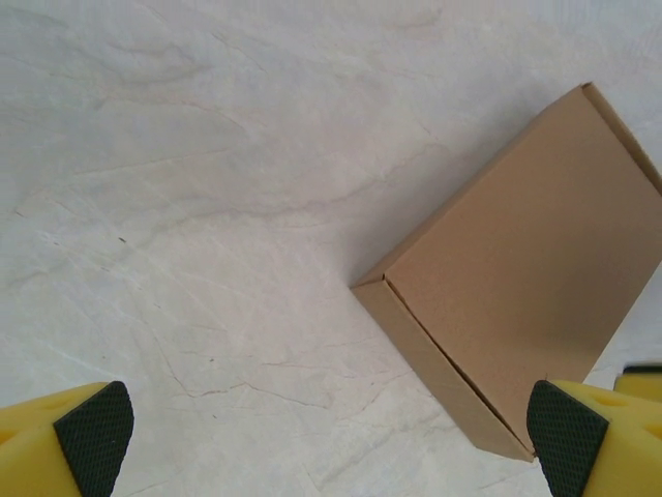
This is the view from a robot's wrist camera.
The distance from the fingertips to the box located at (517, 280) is 24.0 cm.
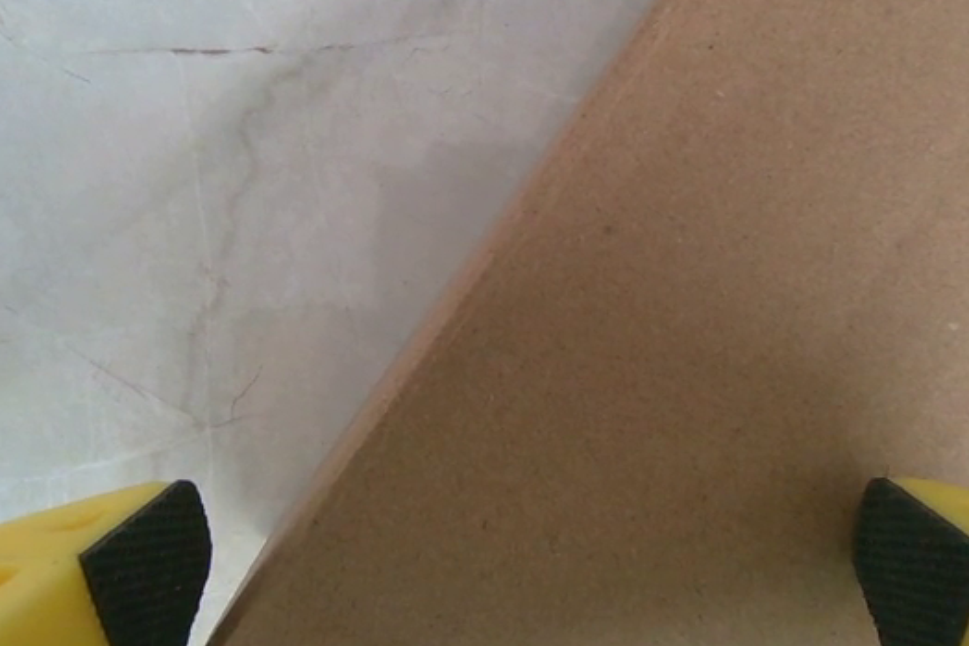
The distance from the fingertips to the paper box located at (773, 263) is 4.5 cm.
